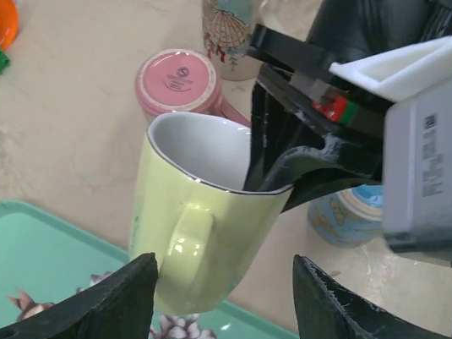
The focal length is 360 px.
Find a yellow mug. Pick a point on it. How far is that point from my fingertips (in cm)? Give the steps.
Where the fingertips would meet: at (224, 265), depth ~ 14.8 cm
Yellow mug: at (202, 224), depth ~ 16.7 cm
Forward = object depth - fingertip depth = 16.7 - 14.8 = 1.9 cm
Right of the fingertips ~ -1.1 cm
Down from the fingertips ~ -1.6 cm
Distance = sqrt(forward**2 + right**2 + down**2) = sqrt(1.9**2 + (-1.1)**2 + (-1.6)**2) = 2.7 cm
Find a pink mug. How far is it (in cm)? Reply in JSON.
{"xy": [176, 84], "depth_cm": 36.1}
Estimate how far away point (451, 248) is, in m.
0.08
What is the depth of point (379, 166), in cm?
14.0
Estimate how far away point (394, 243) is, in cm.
9.5
